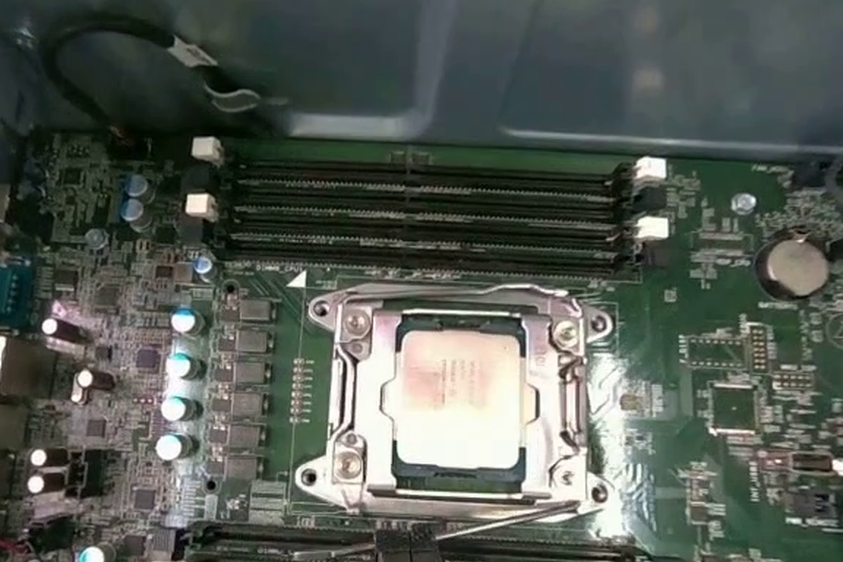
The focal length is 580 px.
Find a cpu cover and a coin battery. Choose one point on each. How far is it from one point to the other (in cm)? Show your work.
Cpu cover: pixel (349, 397), depth ~ 18.8 cm
Coin battery: pixel (793, 264), depth ~ 19.4 cm
Offset across the image ~ 15.6 cm
Depth offset = 19.4 - 18.8 = 0.6 cm
Distance = sqrt(offset across the image**2 + depth offset**2) = sqrt(15.6**2 + 0.6**2) = 15.6 cm
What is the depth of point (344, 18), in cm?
15.4
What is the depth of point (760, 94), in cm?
17.3
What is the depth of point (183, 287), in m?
0.201
